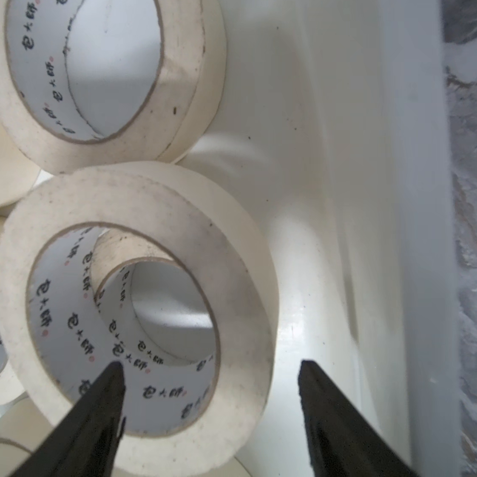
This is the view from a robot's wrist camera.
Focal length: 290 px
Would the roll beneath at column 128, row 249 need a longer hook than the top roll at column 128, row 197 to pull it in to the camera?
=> Yes
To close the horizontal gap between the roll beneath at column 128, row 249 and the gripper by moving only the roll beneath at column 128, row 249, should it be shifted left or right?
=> Right
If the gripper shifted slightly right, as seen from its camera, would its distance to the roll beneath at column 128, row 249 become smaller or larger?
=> Larger
